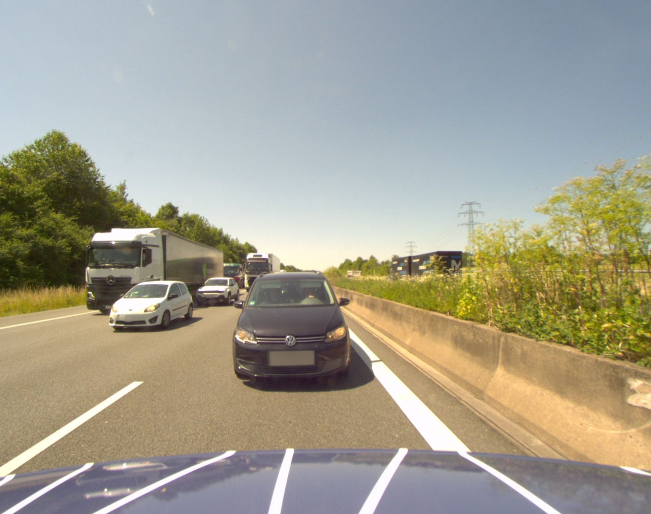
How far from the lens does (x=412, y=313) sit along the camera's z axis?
24.9 feet

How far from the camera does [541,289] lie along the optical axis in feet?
13.8

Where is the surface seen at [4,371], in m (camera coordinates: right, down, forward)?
(-6.07, 2.15, 5.55)

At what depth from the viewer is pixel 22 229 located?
19.9 m

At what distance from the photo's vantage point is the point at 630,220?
326 centimetres

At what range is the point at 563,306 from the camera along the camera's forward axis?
3.78m

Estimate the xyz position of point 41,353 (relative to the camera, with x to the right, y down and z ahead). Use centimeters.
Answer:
(-671, 224, 705)

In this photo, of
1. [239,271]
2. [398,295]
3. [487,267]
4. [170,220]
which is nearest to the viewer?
[487,267]

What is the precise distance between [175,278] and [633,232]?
59.7 ft

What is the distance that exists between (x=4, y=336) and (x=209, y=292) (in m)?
8.76

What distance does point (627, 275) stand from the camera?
2.99m

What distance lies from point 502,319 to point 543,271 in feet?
2.50

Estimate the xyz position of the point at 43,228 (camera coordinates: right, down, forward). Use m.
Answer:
(-19.66, -2.04, 21.47)

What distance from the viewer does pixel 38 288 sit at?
63.6ft

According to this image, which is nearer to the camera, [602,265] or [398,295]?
[602,265]

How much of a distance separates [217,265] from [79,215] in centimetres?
1476

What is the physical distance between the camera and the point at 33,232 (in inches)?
792

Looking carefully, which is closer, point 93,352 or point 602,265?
point 602,265

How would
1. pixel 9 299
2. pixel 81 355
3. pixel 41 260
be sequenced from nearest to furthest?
pixel 81 355 < pixel 9 299 < pixel 41 260

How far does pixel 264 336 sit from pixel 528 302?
11.4 ft

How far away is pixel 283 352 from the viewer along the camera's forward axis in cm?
433

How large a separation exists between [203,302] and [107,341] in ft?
28.2

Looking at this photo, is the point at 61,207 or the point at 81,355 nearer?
the point at 81,355
